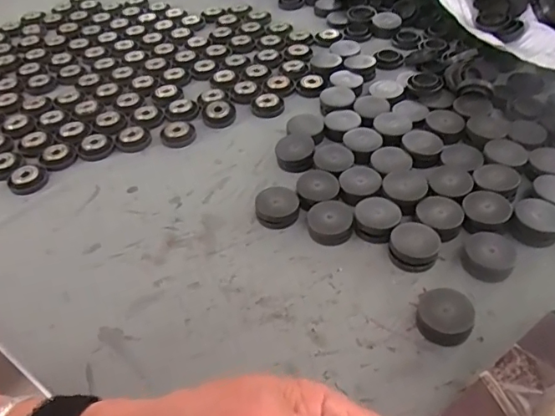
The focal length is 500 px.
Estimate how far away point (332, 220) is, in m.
0.361
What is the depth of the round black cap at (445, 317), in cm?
30.5
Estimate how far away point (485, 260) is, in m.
0.331
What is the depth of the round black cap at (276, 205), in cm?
38.3
